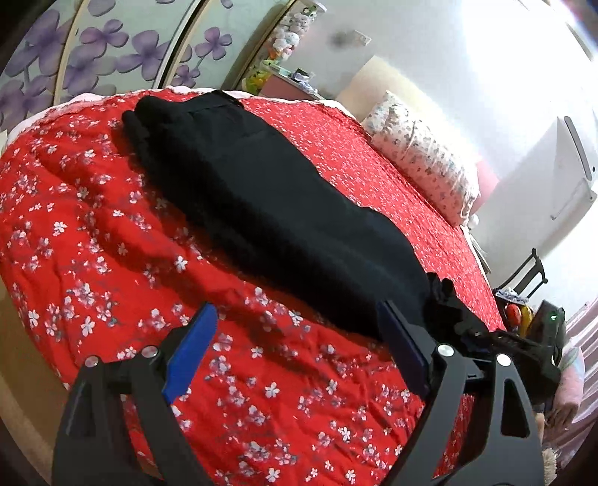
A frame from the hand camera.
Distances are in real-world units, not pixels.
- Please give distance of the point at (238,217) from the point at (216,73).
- 182.0 centimeters.
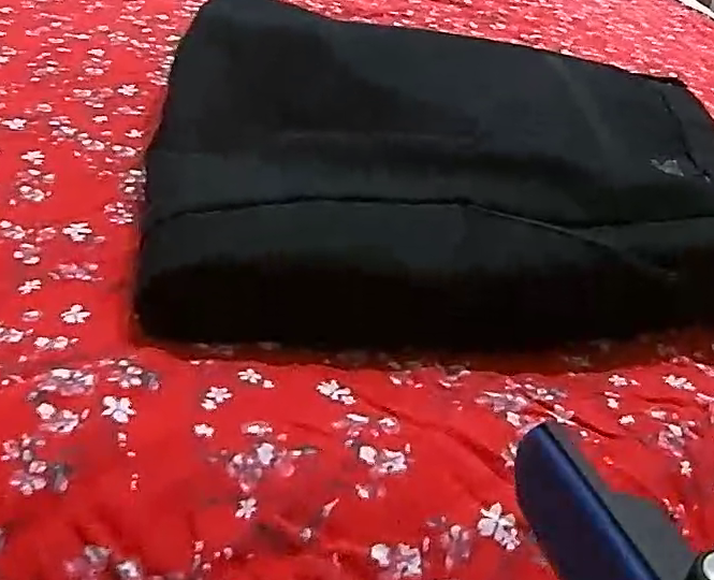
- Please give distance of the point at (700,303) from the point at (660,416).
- 7.2 centimeters.
